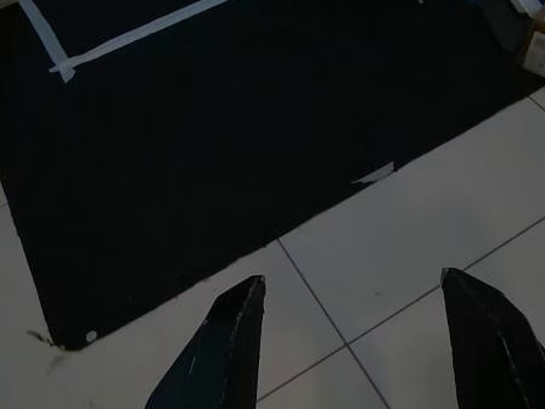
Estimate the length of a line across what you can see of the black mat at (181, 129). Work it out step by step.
Real size ~ 100.9 cm
Opposite edges: (3, 190), (486, 26)
Size in pixels = sqrt((486 - 3)**2 + (190 - 26)**2) = 510 px
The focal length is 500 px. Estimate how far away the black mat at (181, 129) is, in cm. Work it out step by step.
Depth = focal length * real size / size in pixels = 500 * 100.9 / 510 = 98.9 cm
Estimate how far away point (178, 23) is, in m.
1.112
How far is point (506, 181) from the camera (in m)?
0.872
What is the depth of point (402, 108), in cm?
95.8
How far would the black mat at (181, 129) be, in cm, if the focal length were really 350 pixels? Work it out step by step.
Depth = focal length * real size / size in pixels = 350 * 100.9 / 510 = 69.2 cm
